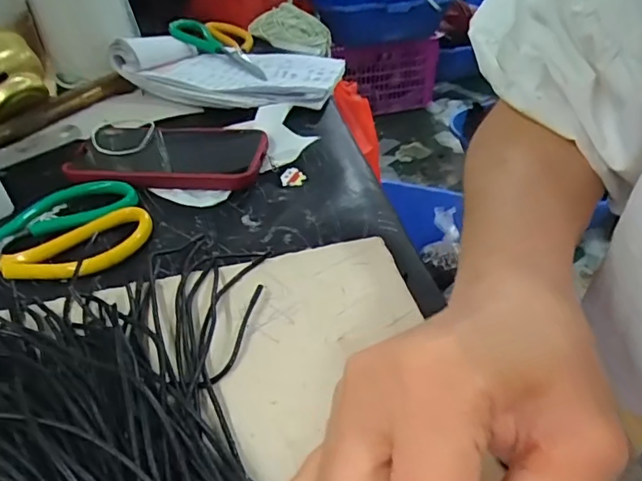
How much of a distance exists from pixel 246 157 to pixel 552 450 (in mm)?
430

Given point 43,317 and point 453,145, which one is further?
point 453,145

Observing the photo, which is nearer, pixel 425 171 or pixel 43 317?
pixel 43 317

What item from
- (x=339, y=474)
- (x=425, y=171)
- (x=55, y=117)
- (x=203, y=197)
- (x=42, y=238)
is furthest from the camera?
(x=425, y=171)

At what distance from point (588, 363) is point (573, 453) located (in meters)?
0.027

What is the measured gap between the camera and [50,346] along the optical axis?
27.6 cm

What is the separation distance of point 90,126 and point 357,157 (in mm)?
255

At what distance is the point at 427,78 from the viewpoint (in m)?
2.406

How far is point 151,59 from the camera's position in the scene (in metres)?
0.585

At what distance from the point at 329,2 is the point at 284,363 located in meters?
1.873

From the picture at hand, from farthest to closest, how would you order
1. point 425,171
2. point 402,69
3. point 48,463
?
point 402,69 → point 425,171 → point 48,463

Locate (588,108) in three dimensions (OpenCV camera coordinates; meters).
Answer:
(0.132, -0.065, 0.266)

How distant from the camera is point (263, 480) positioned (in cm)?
22.9

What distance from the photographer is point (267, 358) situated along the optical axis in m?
0.280

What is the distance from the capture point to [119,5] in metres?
0.632

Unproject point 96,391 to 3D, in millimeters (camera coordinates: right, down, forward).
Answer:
(-102, 68, 244)

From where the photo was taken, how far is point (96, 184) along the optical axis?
43.5 cm

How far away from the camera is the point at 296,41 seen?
689 mm

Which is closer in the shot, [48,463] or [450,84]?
[48,463]

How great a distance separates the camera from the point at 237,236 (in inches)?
15.66

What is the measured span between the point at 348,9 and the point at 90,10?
56.38 inches

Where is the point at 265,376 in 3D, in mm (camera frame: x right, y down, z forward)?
(-28, 68, 271)

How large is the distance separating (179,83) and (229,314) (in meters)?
0.337
